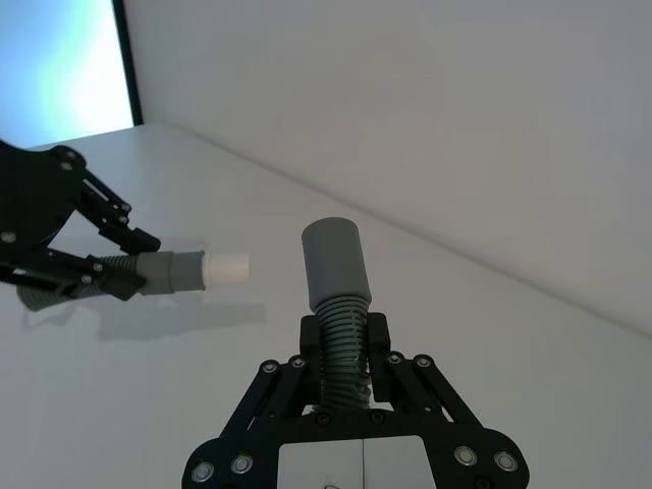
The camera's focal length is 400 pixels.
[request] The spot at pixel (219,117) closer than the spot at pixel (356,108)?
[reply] no
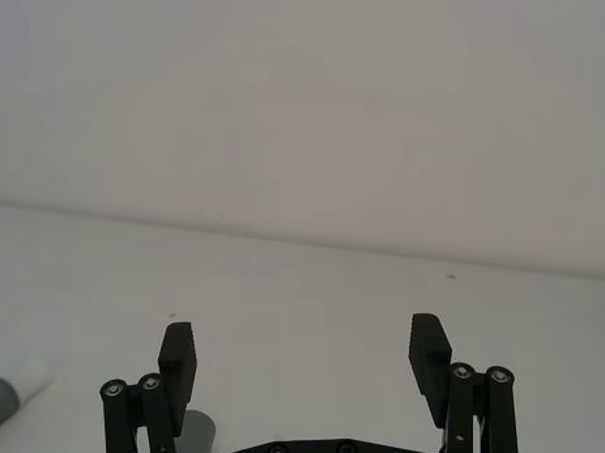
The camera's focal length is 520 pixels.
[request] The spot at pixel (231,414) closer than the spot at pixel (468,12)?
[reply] yes
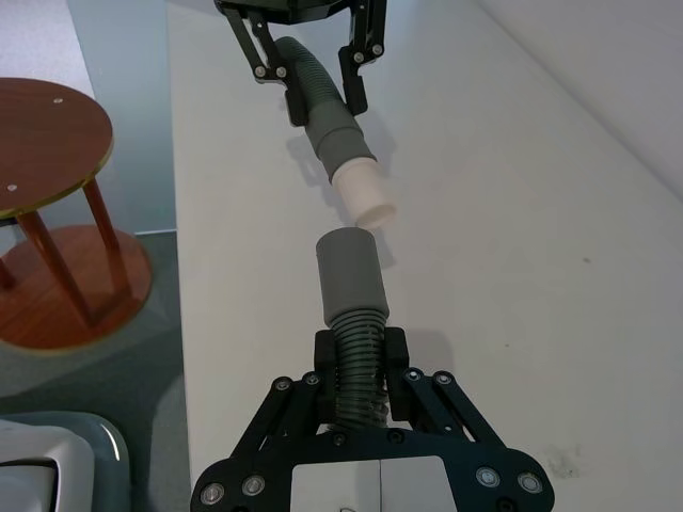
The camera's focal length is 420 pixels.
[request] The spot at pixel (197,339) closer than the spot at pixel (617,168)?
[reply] yes
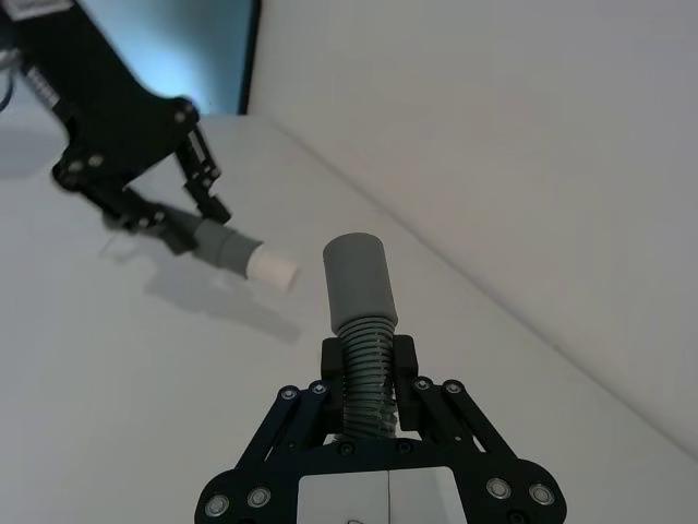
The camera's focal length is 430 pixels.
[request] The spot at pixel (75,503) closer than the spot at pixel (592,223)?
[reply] yes
